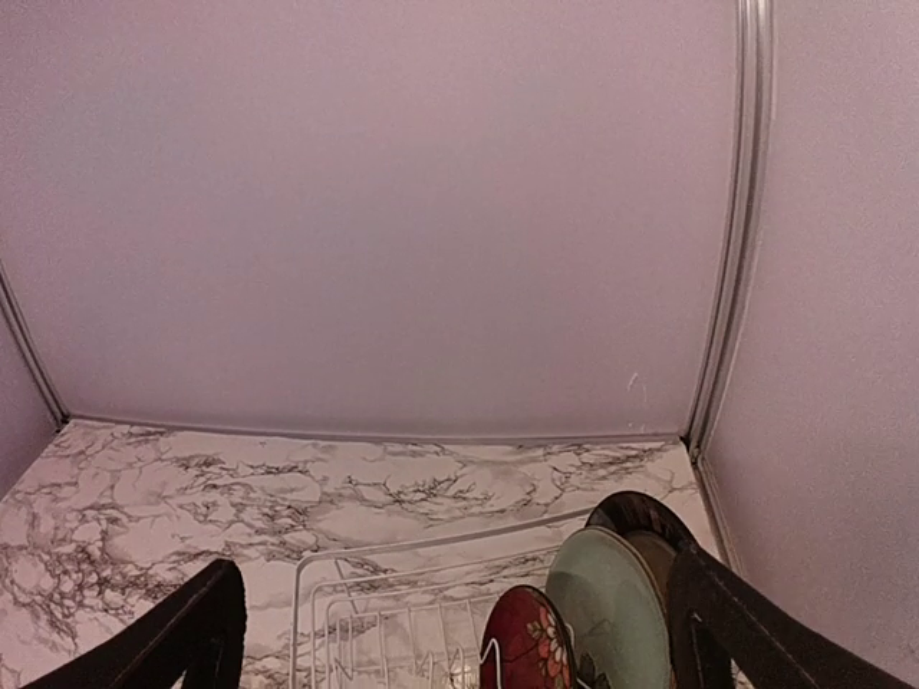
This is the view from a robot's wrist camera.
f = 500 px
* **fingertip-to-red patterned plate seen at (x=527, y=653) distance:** 314 mm
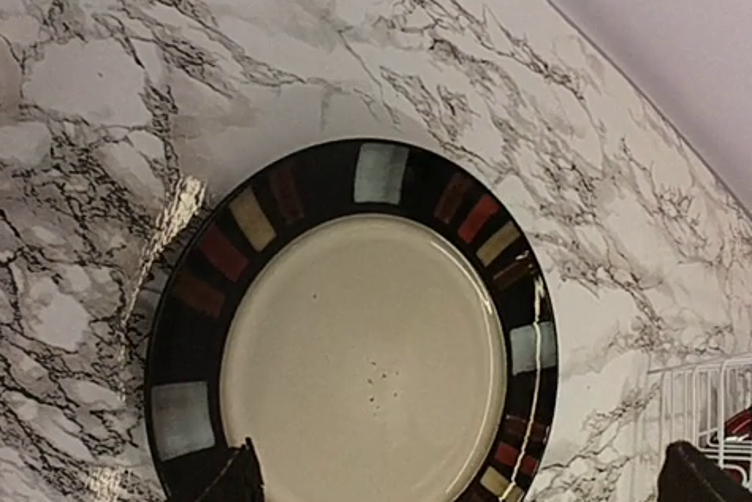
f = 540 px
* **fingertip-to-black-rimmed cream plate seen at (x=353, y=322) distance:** 153 mm
